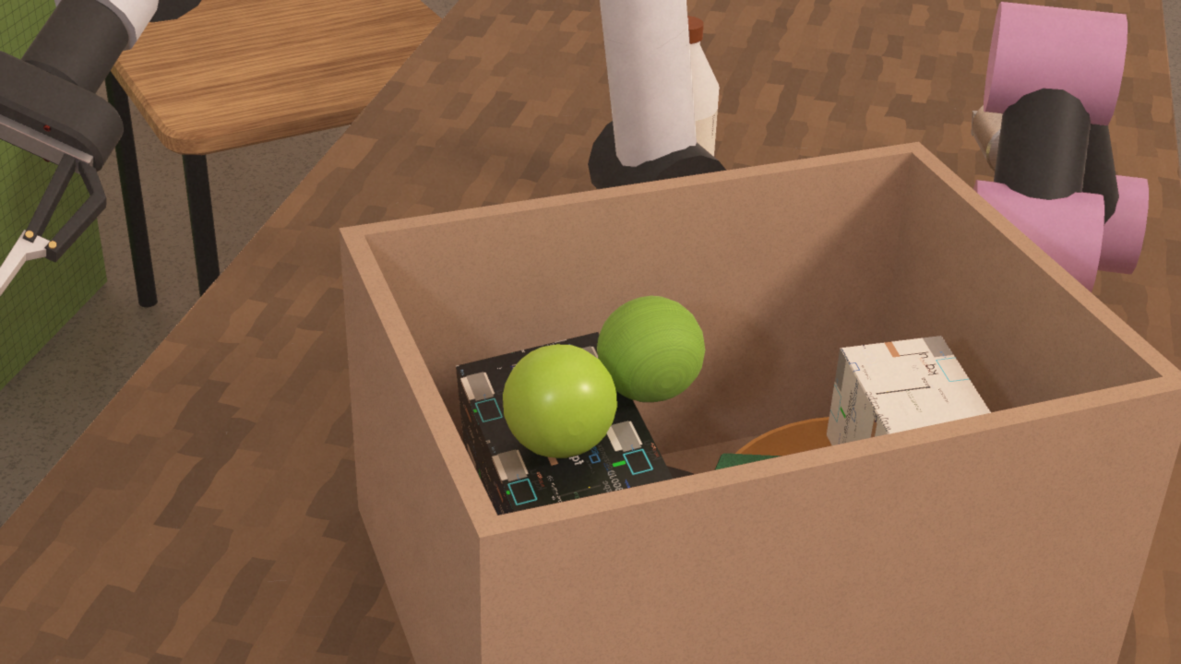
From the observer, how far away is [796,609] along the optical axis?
2.787 ft

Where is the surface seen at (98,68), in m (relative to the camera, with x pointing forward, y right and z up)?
(1.039, -0.317, 0.170)

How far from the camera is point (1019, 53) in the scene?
1.074 m

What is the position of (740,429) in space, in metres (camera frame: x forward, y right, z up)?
(1.167, 0.109, -0.070)

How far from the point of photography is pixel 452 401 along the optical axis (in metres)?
1.064

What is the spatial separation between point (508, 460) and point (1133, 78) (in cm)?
107.2

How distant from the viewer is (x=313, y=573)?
3.429 feet

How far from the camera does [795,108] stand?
164.4 cm

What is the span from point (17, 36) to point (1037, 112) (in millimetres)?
1510

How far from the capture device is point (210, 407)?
1.192 metres

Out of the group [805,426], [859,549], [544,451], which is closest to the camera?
[859,549]

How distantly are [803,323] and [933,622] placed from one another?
294 mm

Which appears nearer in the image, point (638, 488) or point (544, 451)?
point (638, 488)

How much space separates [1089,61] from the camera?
3.501ft

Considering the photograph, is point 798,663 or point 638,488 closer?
point 638,488

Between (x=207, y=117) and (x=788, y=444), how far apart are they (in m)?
1.091

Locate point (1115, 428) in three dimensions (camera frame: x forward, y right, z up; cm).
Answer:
(86.0, 28.0, -5.1)

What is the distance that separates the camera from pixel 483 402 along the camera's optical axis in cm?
96.6

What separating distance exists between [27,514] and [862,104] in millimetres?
940

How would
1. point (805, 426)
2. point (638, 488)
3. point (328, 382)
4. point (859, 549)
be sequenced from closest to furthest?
1. point (638, 488)
2. point (859, 549)
3. point (805, 426)
4. point (328, 382)

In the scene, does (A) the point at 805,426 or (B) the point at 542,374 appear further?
(A) the point at 805,426

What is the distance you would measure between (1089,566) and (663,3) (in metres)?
0.448

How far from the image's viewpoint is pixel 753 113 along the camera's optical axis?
5.349 ft
